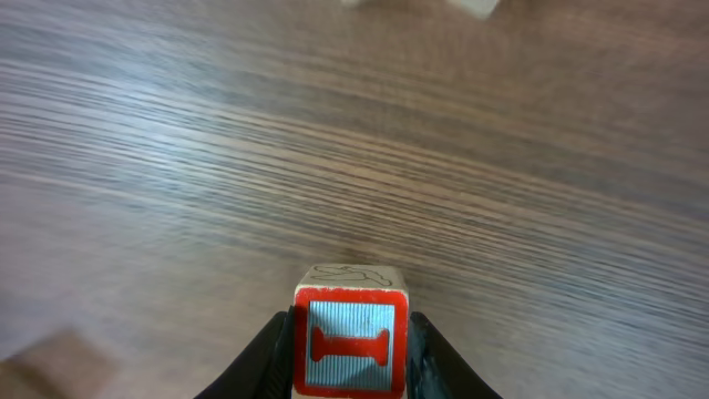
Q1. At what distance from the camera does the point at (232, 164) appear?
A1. 139 millimeters.

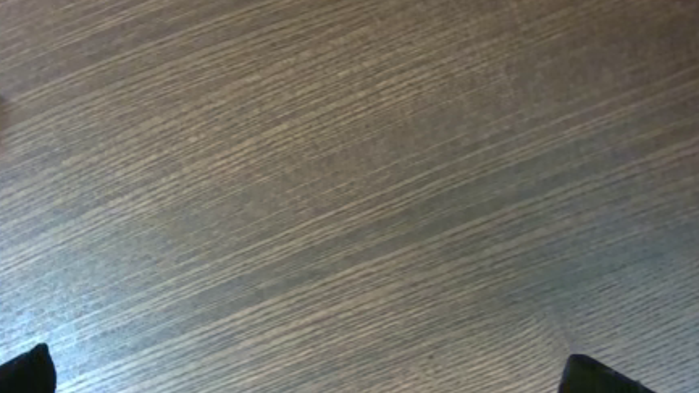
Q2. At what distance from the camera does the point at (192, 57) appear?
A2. 235 millimeters.

